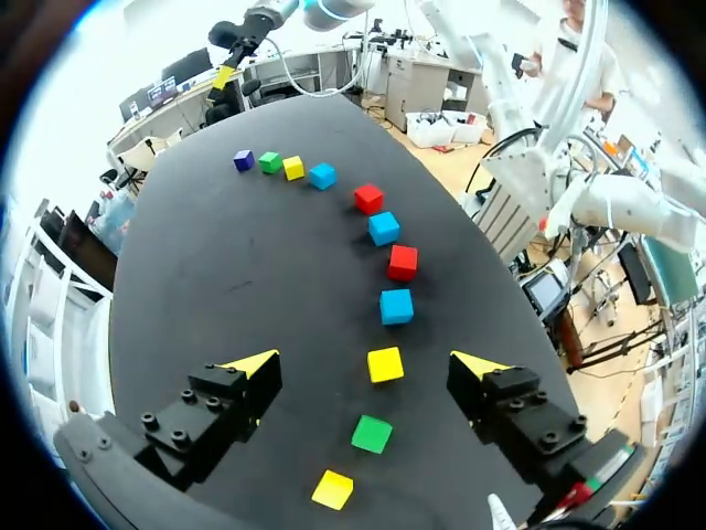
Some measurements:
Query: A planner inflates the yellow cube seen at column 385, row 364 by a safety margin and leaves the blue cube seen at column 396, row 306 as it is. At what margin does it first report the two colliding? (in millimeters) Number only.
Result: 31
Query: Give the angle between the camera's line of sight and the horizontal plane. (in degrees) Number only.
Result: 60
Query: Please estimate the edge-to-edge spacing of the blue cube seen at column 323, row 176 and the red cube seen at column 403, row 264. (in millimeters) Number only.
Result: 164
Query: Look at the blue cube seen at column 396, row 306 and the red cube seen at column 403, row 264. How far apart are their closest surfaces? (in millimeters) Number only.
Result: 25
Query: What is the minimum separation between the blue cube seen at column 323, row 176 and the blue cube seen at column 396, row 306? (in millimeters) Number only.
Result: 209
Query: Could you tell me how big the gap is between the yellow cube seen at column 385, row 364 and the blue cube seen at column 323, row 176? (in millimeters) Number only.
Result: 264
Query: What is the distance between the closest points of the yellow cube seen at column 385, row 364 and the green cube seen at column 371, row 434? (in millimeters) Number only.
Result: 34
